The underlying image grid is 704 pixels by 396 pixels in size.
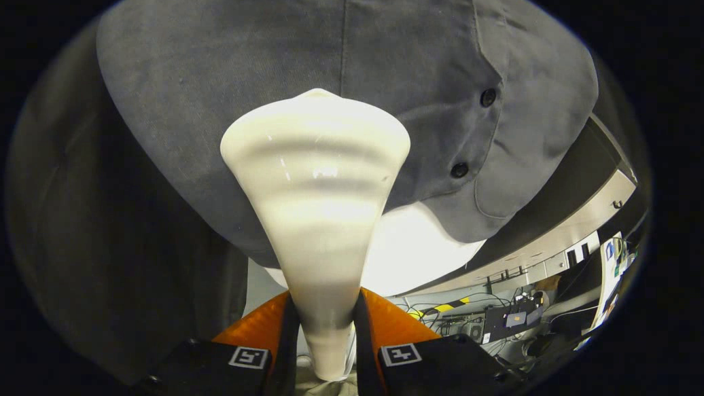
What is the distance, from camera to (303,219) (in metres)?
0.113

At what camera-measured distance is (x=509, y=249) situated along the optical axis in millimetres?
323

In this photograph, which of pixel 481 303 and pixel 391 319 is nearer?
pixel 391 319

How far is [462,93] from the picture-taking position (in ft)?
0.355

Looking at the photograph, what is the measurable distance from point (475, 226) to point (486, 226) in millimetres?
16

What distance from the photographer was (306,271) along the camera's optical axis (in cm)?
11.3

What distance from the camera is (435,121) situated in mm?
127

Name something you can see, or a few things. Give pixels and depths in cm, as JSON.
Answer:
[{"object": "soft grey shirt", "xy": [294, 51], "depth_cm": 8.4}, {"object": "garment steamer", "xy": [315, 221], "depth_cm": 11.4}]

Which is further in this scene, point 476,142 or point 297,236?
point 476,142

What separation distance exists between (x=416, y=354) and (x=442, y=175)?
13.7cm

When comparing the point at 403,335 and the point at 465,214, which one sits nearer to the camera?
the point at 403,335

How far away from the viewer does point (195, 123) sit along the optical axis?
0.098 metres

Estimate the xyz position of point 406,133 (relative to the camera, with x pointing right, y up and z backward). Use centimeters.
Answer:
(3.5, 4.6, -13.1)

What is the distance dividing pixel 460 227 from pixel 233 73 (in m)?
0.242

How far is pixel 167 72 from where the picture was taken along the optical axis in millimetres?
67

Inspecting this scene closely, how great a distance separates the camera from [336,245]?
117 millimetres

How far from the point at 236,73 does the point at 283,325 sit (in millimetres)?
149

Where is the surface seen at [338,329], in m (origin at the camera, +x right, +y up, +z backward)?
(-0.006, -0.090, -0.111)
